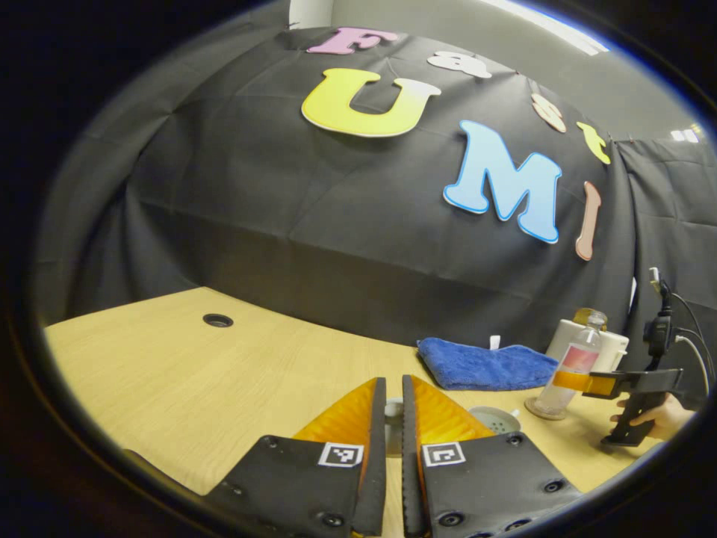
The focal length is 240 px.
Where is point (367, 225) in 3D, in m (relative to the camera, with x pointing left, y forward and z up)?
(-0.017, 0.504, 0.107)

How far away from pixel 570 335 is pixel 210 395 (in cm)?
77.0

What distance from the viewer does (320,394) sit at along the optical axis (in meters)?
0.259

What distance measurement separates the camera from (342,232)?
0.502 metres

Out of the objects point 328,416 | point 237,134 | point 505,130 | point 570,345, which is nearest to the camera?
point 328,416

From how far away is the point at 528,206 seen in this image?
1.686 feet

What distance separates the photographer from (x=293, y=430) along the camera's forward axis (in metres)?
0.178

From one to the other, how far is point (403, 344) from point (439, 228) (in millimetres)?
320

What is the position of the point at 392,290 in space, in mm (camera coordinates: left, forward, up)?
(-74, 516, -53)

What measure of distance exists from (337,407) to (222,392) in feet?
0.629

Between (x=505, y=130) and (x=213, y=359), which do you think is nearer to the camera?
(x=213, y=359)

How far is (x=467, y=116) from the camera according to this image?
50.4cm

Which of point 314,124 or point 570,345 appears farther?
point 314,124

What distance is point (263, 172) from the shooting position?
48.0 cm

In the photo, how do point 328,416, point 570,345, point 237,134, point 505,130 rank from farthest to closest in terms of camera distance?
point 505,130 > point 237,134 > point 570,345 > point 328,416

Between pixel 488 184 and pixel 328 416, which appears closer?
pixel 328 416

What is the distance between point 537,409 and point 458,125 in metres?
0.772

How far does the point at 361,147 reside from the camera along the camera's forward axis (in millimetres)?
494

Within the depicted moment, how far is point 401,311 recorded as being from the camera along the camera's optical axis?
521mm

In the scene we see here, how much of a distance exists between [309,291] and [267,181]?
0.297m

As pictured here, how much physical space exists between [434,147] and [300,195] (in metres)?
0.349

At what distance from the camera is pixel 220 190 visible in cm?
47.4

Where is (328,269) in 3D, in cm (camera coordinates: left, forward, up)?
(6.3, 50.7, -0.1)
